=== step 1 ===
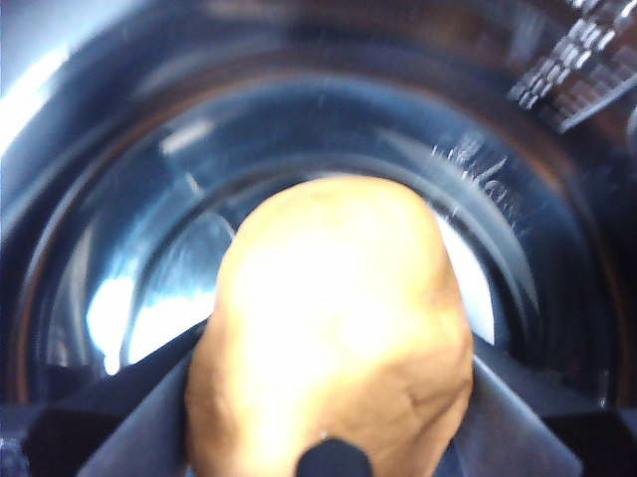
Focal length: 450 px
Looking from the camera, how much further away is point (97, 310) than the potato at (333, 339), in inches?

Looks like 2.8 inches.

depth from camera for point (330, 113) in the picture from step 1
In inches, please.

The camera is 5.8 inches from point (330, 113) in the picture from step 1.

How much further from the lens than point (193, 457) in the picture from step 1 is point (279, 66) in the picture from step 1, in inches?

Roughly 1.8 inches.

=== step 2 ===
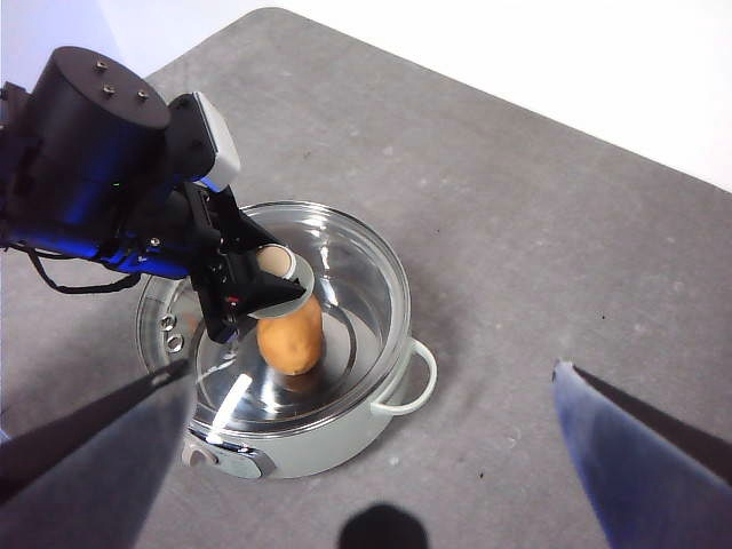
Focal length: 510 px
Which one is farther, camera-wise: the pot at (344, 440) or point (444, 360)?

I'd go with point (444, 360).

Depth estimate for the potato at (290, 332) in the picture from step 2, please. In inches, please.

The camera is 19.0 inches from the potato at (290, 332) in the picture from step 2.

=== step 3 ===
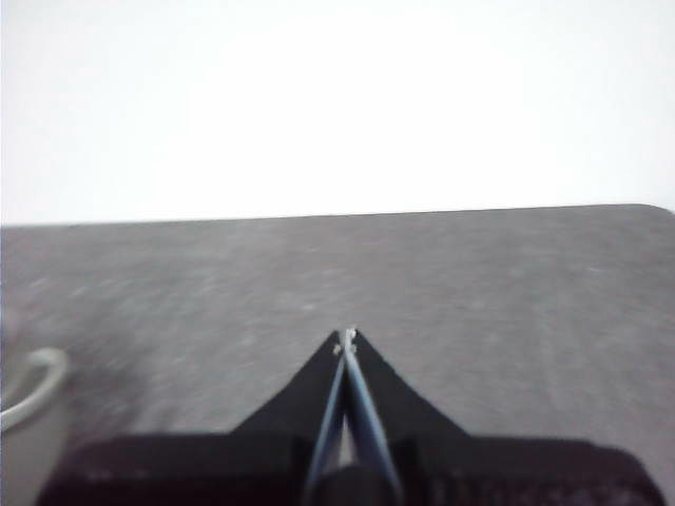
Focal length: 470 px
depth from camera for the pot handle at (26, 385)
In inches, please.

Around 13.5 inches.

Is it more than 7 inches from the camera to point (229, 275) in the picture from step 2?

yes

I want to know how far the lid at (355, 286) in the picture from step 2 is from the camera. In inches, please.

Estimated at 21.1 inches.

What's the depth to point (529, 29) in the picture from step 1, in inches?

I'd estimate 4.0 inches.

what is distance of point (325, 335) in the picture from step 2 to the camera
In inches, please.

Around 21.2 inches.

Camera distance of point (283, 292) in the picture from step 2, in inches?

15.7 inches from the camera.

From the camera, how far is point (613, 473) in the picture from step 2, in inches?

That's 4.1 inches.

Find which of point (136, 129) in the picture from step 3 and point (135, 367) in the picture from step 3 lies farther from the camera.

Point (136, 129) in the picture from step 3 lies farther out.

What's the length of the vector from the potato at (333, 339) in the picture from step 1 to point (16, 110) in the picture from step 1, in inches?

Best guess: 3.6 inches.

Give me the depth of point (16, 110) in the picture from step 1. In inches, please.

4.1 inches, roughly.

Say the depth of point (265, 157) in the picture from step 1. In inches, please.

Approximately 6.2 inches.

